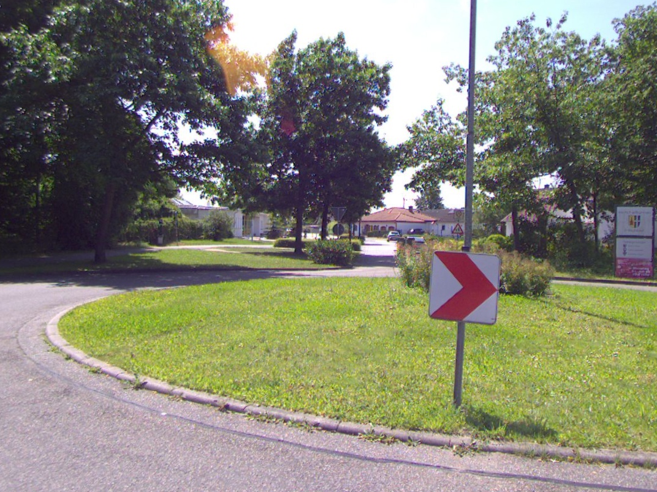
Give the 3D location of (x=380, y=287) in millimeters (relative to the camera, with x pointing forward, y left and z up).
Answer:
(10139, -852, -662)

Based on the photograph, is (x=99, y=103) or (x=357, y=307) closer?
(x=357, y=307)

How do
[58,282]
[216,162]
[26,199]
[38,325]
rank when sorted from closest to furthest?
[38,325] → [58,282] → [216,162] → [26,199]

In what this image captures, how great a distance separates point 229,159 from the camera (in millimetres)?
20029

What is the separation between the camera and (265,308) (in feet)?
28.5

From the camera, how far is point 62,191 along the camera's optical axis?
29.0 metres

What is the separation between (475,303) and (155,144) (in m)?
17.2

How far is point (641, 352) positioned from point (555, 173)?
26.4 meters

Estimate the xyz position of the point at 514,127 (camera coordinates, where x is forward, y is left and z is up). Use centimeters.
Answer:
(3637, -1110, 685)

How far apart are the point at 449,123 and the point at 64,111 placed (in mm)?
23286

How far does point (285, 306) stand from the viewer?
8586 millimetres

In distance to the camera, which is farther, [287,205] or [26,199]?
[287,205]

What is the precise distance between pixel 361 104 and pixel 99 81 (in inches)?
800

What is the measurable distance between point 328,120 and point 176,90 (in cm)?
1725

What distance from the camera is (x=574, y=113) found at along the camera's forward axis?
3334cm

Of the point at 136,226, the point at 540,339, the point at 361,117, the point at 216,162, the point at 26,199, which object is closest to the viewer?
the point at 540,339

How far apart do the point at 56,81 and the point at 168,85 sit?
5.90 metres

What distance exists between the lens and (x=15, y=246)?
24961 millimetres

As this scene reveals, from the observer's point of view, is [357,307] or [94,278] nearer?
[357,307]

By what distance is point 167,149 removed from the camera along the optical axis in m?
20.8

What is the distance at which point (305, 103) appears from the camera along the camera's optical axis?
3697 cm

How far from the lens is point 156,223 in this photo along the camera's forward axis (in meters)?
45.8

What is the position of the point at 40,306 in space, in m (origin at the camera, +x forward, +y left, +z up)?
(9.85, 4.78, -0.95)
